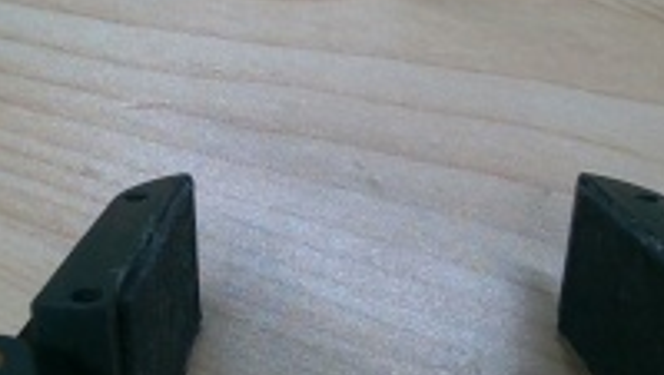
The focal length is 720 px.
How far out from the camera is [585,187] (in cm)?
9.1

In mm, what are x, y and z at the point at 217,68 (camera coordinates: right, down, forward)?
(-21, -22, 134)

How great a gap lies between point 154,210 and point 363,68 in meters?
0.062

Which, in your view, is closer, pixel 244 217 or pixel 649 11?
pixel 244 217

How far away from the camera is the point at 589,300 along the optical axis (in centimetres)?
8.8

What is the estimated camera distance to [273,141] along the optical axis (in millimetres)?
126

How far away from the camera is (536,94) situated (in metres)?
0.132

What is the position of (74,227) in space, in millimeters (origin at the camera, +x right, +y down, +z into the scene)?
(-42, 7, 117)

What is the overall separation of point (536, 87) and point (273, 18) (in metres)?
0.051

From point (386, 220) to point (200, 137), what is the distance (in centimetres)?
3.6

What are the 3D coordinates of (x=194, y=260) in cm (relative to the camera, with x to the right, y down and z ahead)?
(-1.8, 1.0, 9.5)

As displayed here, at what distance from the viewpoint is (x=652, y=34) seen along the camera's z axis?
139mm

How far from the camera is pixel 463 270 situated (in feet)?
0.373

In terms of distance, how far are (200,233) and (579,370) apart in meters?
0.062

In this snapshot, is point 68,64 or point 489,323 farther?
point 68,64

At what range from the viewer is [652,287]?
7.6cm

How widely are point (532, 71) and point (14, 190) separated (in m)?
0.094

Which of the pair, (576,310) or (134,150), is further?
(134,150)

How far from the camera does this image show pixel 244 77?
133mm

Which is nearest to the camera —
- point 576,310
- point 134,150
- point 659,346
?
point 659,346

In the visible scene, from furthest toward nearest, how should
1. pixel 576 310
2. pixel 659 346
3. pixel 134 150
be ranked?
pixel 134 150, pixel 576 310, pixel 659 346

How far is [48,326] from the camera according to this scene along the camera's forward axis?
6.5cm
